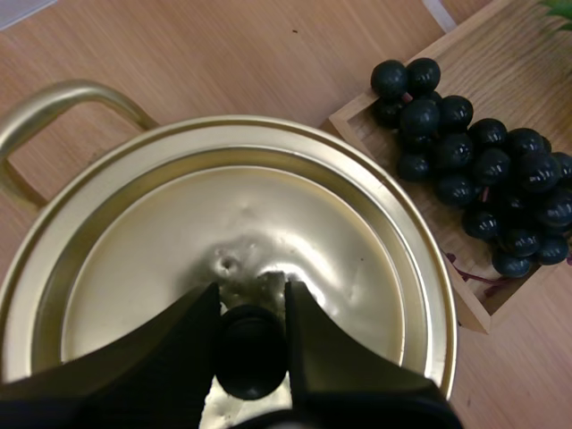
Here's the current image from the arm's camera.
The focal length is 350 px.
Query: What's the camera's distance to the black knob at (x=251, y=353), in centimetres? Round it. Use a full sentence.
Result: The z-distance from the camera to the black knob at (x=251, y=353) is 11 cm.
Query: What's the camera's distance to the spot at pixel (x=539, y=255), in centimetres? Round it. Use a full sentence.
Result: The estimated depth of the spot at pixel (x=539, y=255) from the camera is 20 cm.
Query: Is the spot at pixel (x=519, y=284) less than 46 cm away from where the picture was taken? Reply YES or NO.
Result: YES
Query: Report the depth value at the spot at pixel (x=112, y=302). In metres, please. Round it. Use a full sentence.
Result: The spot at pixel (x=112, y=302) is at a depth of 0.13 m.
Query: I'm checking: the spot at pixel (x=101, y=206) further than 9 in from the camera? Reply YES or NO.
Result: NO
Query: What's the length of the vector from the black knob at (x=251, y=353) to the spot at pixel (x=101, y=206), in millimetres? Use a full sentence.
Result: The black knob at (x=251, y=353) and the spot at pixel (x=101, y=206) sit about 74 mm from each other.
